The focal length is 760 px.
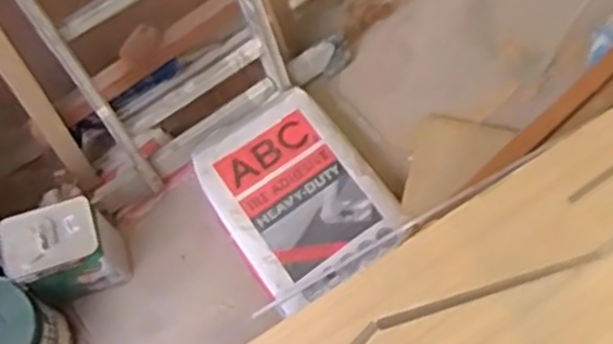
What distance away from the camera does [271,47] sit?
1.432 meters

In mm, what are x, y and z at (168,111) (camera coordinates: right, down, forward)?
(-255, -113, 1431)

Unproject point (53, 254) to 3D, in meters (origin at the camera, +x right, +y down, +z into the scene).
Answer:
(-0.417, 0.136, 1.286)

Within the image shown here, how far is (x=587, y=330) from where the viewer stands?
1134 millimetres

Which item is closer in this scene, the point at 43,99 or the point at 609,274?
the point at 609,274

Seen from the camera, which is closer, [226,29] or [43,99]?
[43,99]

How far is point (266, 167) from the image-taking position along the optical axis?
1.463 m

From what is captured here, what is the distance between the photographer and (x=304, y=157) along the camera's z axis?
1456mm

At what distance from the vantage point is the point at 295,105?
58.87 inches

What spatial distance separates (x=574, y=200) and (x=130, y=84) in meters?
0.852

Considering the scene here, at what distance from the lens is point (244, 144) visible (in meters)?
1.476

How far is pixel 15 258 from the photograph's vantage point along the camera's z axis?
1.282 m

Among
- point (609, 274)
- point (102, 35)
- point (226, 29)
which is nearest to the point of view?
point (609, 274)

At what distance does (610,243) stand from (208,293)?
74.2 centimetres

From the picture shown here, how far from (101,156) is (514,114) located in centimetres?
85.0

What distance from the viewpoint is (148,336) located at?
1464 millimetres

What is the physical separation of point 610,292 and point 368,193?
1.537 feet

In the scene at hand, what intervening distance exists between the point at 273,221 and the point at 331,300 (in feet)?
0.893

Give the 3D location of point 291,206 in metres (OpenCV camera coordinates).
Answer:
(-0.028, 0.065, 1.431)

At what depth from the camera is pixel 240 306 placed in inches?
57.53

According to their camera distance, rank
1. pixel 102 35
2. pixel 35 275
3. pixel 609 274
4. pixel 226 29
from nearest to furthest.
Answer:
pixel 609 274
pixel 35 275
pixel 102 35
pixel 226 29

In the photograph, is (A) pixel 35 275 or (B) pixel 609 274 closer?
(B) pixel 609 274

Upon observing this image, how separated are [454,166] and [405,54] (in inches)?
12.08
